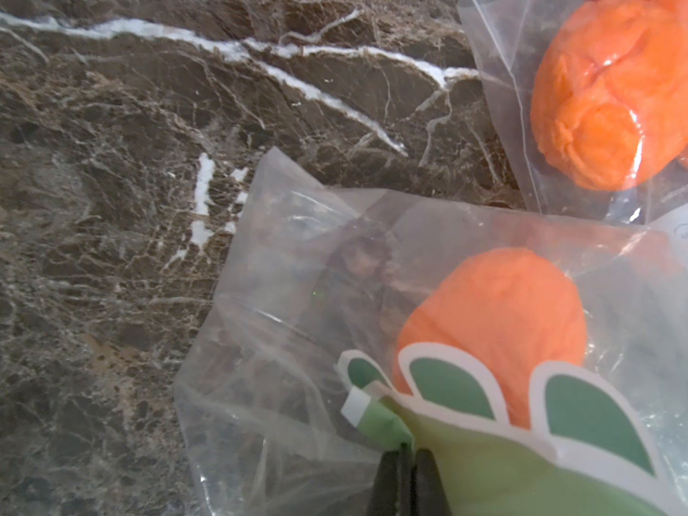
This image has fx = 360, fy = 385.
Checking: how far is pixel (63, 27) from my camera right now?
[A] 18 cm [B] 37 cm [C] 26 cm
A
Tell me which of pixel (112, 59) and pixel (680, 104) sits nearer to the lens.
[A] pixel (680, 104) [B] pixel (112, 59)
A
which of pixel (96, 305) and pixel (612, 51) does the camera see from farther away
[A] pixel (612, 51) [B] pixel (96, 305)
B
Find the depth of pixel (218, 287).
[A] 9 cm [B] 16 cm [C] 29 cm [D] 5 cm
B
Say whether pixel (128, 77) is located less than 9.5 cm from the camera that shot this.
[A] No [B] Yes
A
